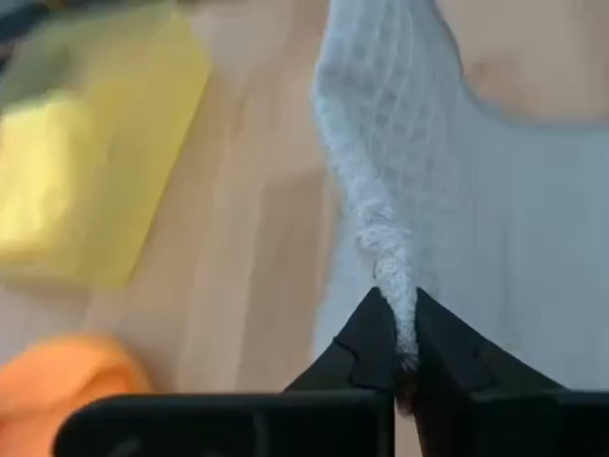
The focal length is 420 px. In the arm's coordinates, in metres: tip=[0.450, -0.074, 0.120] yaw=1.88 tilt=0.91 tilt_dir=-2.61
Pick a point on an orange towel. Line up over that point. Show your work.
Orange towel: pixel (4, 418)
Going straight down, the gripper lands at: (398, 308)
Gap right in the image: about -0.250 m
Gap up in the image: about -0.009 m
Image right, in the arm's axes = (cos(yaw), sin(yaw)) = (cos(1.88), sin(1.88)) = (-0.304, 0.953)
Image up, in the arm's axes = (-sin(yaw), cos(yaw)) = (-0.953, -0.304)
Move = gap right * image right + gap up * image up = -0.250 * (-0.304, 0.953) + (-0.009) * (-0.953, -0.304) = (0.085, -0.236) m
Goal = tip + move = (0.450, -0.074) + (0.085, -0.236) = (0.535, -0.310) m
Length of the move = sqrt(0.085^2 + (-0.236)^2) = 0.251 m
Already lined up (within 0.02 m)? 0.251 >= 0.02, so no
